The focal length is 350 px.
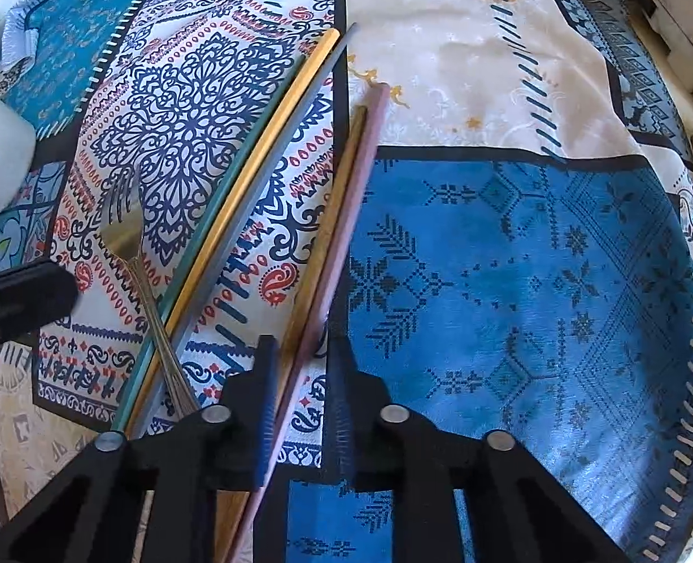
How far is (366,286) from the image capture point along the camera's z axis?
0.133 metres

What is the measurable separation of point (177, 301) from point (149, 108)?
0.120 m

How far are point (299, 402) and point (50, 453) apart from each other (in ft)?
0.508

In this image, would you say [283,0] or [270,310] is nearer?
[270,310]

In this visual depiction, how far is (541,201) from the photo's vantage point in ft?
0.436

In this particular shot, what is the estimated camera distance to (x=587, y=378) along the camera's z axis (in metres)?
0.119

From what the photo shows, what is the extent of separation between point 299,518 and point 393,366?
0.074 metres

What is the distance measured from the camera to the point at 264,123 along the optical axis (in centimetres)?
14.1

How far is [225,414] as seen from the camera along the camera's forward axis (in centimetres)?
7.6

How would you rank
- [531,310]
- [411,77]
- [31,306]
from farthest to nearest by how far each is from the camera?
[411,77], [531,310], [31,306]

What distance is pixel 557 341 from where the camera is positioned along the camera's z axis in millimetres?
123

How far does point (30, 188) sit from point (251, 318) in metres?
0.191

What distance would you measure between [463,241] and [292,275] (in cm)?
6.9

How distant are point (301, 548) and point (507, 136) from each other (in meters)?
0.201

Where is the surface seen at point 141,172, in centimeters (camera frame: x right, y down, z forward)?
(-10.4, -5.6, 15.0)

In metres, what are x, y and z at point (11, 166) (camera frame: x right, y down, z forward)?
(-0.226, -0.077, 0.144)

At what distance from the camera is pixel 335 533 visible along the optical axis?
0.115 meters

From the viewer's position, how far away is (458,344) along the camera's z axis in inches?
4.98

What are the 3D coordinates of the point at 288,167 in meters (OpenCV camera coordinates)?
(-0.024, -0.049, 0.143)

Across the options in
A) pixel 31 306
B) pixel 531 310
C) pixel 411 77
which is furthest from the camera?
pixel 411 77

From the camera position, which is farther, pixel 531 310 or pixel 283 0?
pixel 283 0

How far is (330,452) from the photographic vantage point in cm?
12.2

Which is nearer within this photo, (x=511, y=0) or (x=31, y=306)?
(x=31, y=306)
